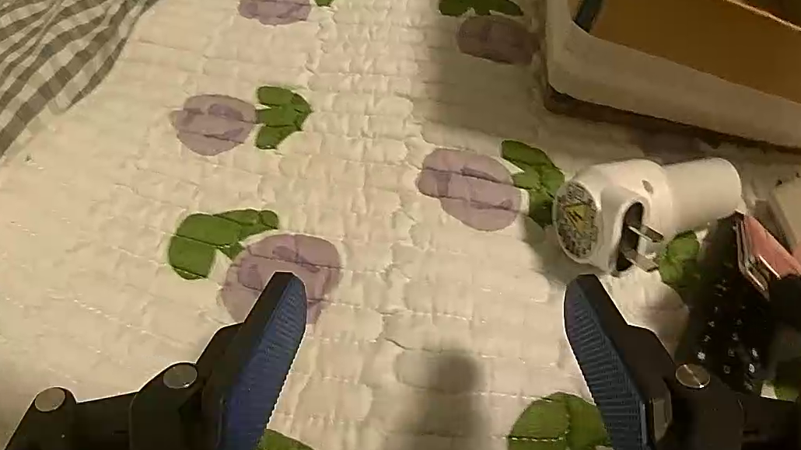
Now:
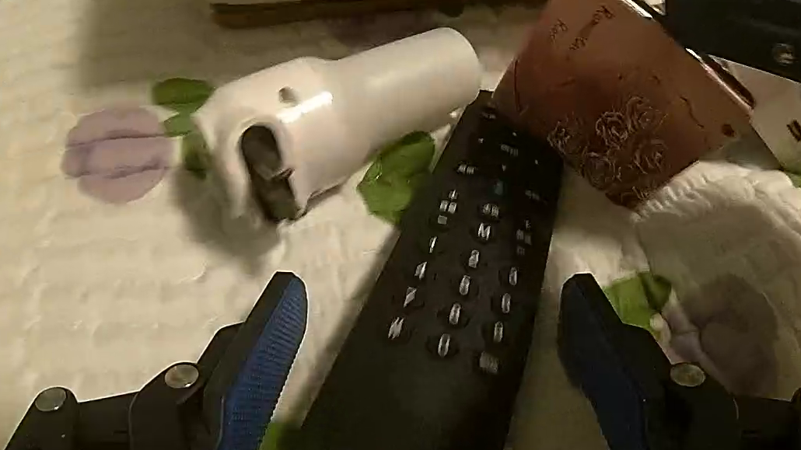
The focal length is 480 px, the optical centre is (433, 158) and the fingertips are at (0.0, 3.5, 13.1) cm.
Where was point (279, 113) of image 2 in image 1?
[647, 197]
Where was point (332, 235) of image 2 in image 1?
[640, 291]
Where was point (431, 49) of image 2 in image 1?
[718, 173]
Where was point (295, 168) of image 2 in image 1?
[641, 239]
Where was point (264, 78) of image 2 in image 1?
[631, 170]
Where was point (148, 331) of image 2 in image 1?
[519, 334]
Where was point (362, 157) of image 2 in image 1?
[668, 240]
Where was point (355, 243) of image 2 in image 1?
[654, 299]
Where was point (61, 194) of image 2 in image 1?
[420, 207]
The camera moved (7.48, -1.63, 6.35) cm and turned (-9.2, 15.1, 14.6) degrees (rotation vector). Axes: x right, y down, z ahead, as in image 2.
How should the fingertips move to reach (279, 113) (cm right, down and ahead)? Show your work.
Same point in image 1: (647, 197)
Lens distortion: too large to triangulate
Depth by eye ≈ 12.5 cm
Right of the camera ≈ -4.2 cm
Down from the camera ≈ -1.2 cm
Offset = (right, down, depth) − fingertips = (-4.2, -1.2, 12.5) − (0.0, 3.5, 13.1) = (-4.2, -4.7, -0.6) cm
Would the fingertips close on that exact spot? no
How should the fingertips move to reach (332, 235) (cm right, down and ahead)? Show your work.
Same point in image 1: (640, 291)
Lens distortion: too large to triangulate
Depth by eye ≈ 14.4 cm
Right of the camera = (x − centre x) × depth / focal length = (332 − 433) × 14.4 / 480 = -3.0 cm
Down from the camera = (y − centre y) × depth / focal length = (235 − 158) × 14.4 / 480 = 2.3 cm
Offset = (right, down, depth) − fingertips = (-3.0, 2.3, 14.4) − (0.0, 3.5, 13.1) = (-3.0, -1.2, 1.3) cm
Would the fingertips close on that exact spot? no
